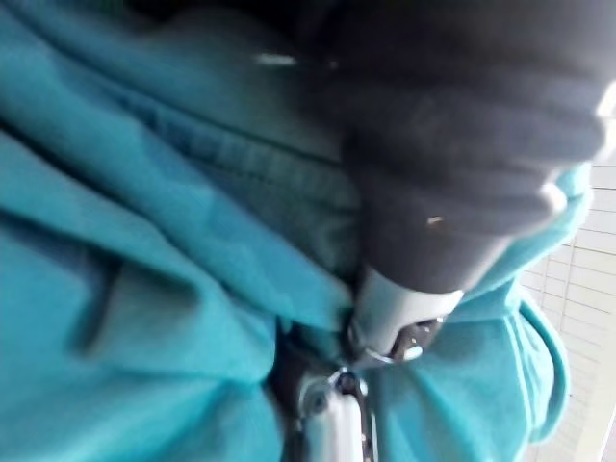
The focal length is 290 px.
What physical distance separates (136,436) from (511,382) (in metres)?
0.12

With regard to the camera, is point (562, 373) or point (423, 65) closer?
point (423, 65)

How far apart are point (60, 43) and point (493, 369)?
0.15 meters

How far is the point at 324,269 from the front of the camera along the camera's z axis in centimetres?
7.9

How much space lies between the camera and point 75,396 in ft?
0.20

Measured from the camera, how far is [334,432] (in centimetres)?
8.4

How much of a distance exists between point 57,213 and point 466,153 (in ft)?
0.25

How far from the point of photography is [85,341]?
0.210ft

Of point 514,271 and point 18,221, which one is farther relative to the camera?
point 514,271

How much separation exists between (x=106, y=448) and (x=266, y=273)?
51mm

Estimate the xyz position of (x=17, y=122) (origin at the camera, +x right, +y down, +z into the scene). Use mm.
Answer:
(-50, -20, 48)

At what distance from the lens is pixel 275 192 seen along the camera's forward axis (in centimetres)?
6.5

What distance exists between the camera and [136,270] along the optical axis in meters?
0.07

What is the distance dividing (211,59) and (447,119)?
0.140ft

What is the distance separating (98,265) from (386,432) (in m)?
0.10

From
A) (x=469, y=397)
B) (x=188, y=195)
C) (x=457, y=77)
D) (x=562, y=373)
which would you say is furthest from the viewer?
(x=562, y=373)

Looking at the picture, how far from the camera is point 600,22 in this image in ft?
0.13

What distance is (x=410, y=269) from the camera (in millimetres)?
68

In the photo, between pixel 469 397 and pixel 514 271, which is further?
pixel 469 397

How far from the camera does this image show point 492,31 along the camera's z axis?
0.04 meters

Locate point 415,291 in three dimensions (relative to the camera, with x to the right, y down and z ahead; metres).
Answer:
(0.025, 0.013, 0.073)

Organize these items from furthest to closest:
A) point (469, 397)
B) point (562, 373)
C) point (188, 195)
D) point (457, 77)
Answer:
point (562, 373)
point (469, 397)
point (188, 195)
point (457, 77)

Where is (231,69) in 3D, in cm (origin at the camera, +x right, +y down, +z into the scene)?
(-1.6, -3.2, 5.4)
